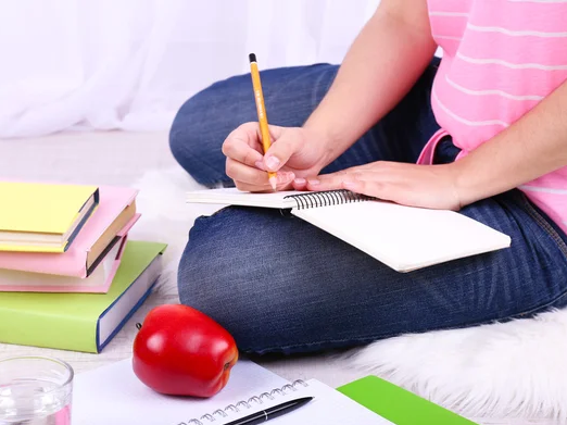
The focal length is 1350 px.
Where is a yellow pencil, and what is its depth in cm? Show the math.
Position in the image: (262, 113)
Opposite edges: (252, 53), (274, 189)
Span in pixels = sqrt((274 - 252)**2 + (189 - 53)**2) = 138 px
Actual span ~ 16.4 cm
Distance from the camera = focal length * actual span / span in pixels = 1350 * 16.4 / 138 = 160.4 cm
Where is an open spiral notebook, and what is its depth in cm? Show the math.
Position in the image: (375, 225)
Opposite edges: (188, 192), (505, 247)
Span in pixels = sqrt((505 - 188)**2 + (247 - 192)**2) = 322 px
Actual span ~ 35.4 cm
Distance from the camera = focal length * actual span / span in pixels = 1350 * 35.4 / 322 = 148.4 cm
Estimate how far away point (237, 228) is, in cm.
162.4
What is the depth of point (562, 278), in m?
1.591
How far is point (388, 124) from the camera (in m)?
1.951
